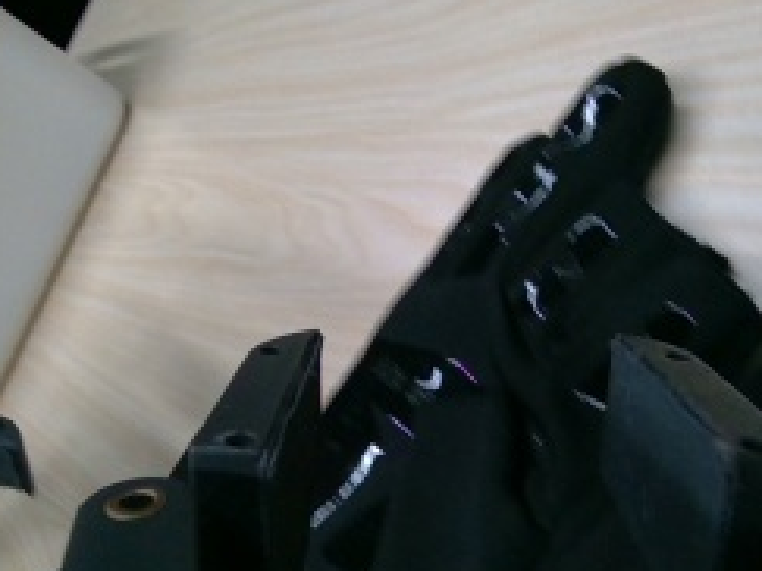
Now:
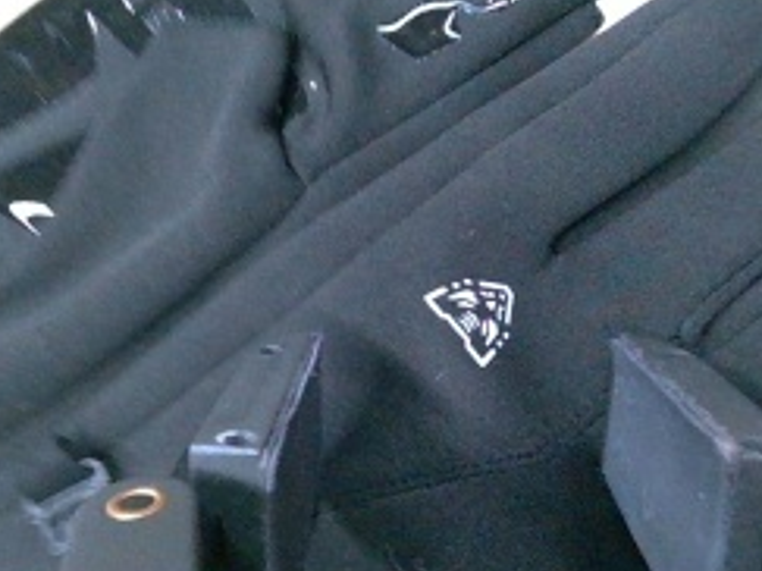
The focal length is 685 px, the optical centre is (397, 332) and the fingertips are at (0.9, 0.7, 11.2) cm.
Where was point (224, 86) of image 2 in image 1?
[471, 455]
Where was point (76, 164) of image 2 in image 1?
[384, 530]
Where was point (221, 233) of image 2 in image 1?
out of view
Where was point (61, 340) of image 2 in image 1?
out of view
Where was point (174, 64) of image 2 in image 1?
[433, 439]
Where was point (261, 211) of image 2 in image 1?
[518, 562]
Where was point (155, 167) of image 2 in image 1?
[436, 529]
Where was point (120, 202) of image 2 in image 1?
[418, 561]
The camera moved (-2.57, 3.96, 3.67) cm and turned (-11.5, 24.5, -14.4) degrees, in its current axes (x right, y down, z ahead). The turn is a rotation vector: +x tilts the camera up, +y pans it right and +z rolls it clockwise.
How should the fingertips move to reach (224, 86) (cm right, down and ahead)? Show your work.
Match in image 1: (471, 455)
Lens distortion: small
Without the rotation = (471, 455) rotated by (11.5, -24.5, 14.4) degrees = (156, 295)
Shift in y = 295 - 86 = 209 px
Pixels from centre = 295 - 332 = -37 px
Depth = (focal length · move down - pixels from centre · move ahead) / shift = (685 · 3.96 - (-37) · 3.67) / 209 = (2712.6 - (-135.79)) / 209 = 2848.39 / 209 = 13.6 cm
Right of the camera = (x - centre x) · depth / focal length = (224 - 397) · 13.6 / 685 = -3.4 cm
Down from the camera = (y - centre y) · depth / focal length = (86 - 332) · 13.6 / 685 = -4.9 cm
Offset = (right, down, depth) - fingertips = (-3.4, -4.9, 13.6) - (0.9, 0.7, 11.2) = (-4.3, -5.6, 2.4) cm
Between the fingers? no
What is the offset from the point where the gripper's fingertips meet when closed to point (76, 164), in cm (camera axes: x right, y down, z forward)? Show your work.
Match in image 1: (384, 530)
Lens distortion: small
Without the rotation = (384, 530) rotated by (11.5, -24.5, 14.4) degrees = (40, 352)
Shift in y = 352 - 164 = 188 px
Pixels from centre = 352 - 332 = 20 px
Depth = (focal length · move down - pixels from centre · move ahead) / shift = (685 · 3.96 - 20 · 3.67) / 188 = (2712.6 - 73.4) / 188 = 2639.2 / 188 = 14.0 cm
Right of the camera = (x - centre x) · depth / focal length = (76 - 397) · 14.0 / 685 = -6.6 cm
Down from the camera = (y - centre y) · depth / focal length = (164 - 332) · 14.0 / 685 = -3.4 cm
Offset = (right, down, depth) - fingertips = (-6.6, -3.4, 14.0) - (0.9, 0.7, 11.2) = (-7.5, -4.1, 2.8) cm
Between the fingers? no
